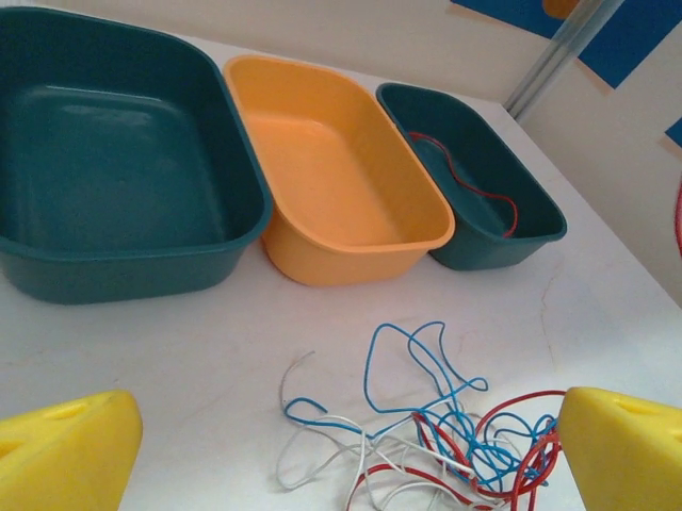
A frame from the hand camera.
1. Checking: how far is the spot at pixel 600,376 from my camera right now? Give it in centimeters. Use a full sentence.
From the viewpoint of this photo, the spot at pixel 600,376 is 40.9 centimeters away.
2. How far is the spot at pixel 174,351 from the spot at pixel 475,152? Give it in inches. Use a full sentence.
The Euclidean distance from the spot at pixel 174,351 to the spot at pixel 475,152 measures 17.1 inches.
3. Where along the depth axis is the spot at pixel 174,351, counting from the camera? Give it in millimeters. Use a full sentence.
The spot at pixel 174,351 has a depth from the camera of 259 millimeters.
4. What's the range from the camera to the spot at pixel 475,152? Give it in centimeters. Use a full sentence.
From where the picture was taken, the spot at pixel 475,152 is about 53.4 centimeters away.
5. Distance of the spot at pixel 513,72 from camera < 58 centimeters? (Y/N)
N
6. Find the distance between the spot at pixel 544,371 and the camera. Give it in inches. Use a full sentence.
From the viewpoint of this photo, the spot at pixel 544,371 is 15.0 inches away.
